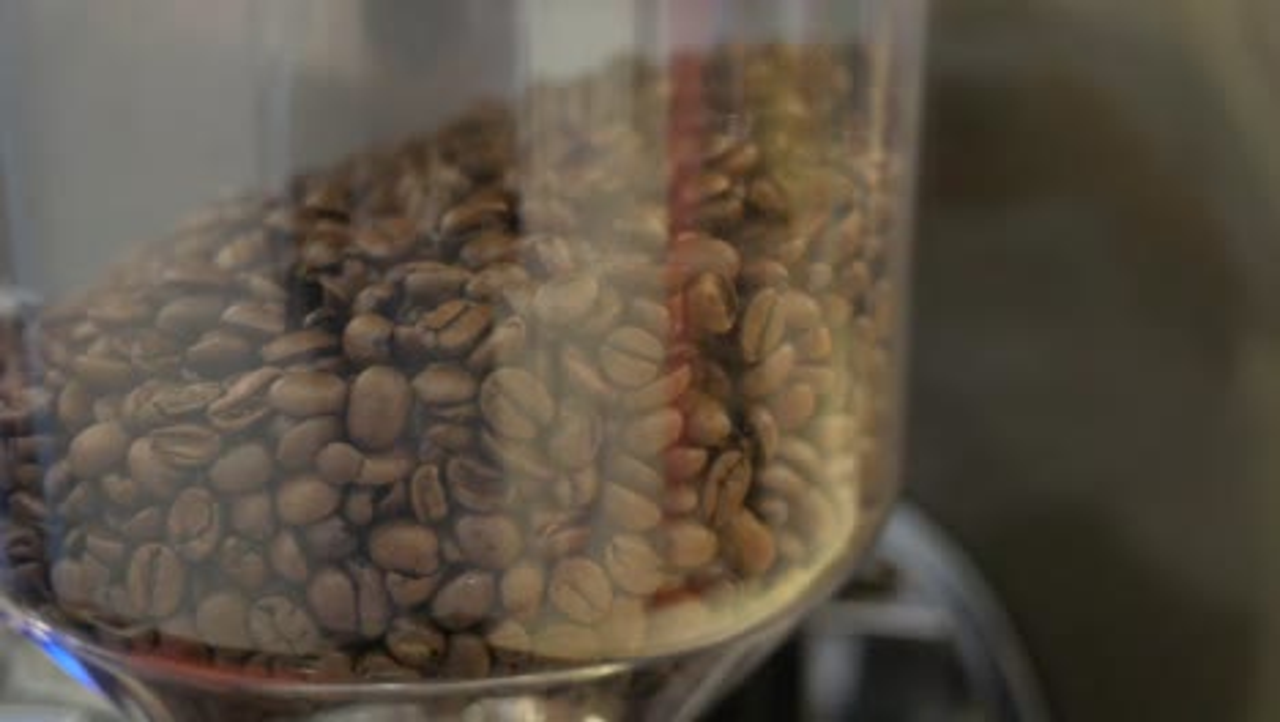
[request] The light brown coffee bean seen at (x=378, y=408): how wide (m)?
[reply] 0.008 meters.
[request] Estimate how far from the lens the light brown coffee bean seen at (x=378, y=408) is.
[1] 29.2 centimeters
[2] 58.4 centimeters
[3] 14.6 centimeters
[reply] 1
